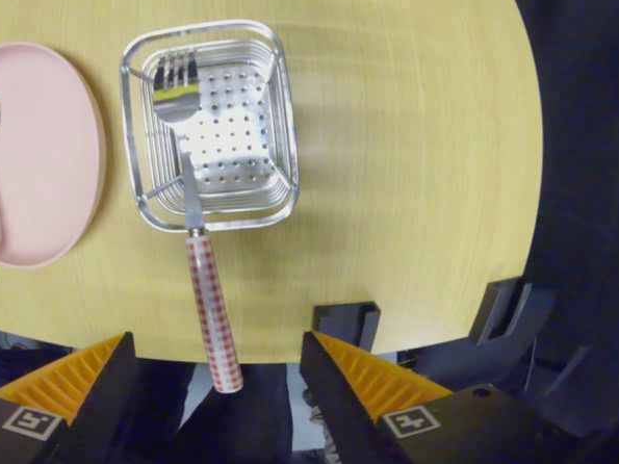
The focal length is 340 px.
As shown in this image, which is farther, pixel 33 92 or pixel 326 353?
pixel 33 92

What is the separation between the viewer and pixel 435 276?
29.1cm

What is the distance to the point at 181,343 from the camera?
278 mm

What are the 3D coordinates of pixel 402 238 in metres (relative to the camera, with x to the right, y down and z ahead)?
(0.077, 0.008, 0.271)

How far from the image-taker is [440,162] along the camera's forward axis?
0.838 ft

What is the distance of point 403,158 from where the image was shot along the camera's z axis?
0.816 feet

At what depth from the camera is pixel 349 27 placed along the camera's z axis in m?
0.208

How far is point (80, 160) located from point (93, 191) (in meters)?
0.037

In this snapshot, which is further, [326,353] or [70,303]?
[70,303]

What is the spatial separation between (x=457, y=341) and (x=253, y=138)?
75.1 centimetres

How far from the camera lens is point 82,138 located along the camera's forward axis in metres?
0.198

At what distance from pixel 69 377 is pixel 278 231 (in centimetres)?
18.8

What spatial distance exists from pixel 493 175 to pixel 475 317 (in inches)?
6.63

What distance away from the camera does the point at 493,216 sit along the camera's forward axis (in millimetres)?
282

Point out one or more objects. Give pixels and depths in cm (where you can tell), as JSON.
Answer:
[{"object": "wooden table", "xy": [385, 129], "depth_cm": 23.9}, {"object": "pink plate", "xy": [52, 160], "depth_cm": 19.9}, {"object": "wire cutlery holder", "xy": [271, 119]}, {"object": "fork", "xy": [189, 171]}]

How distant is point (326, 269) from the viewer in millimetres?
270

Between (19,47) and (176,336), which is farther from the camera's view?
(176,336)

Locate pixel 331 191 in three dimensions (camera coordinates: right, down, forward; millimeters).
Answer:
(17, -33, 248)
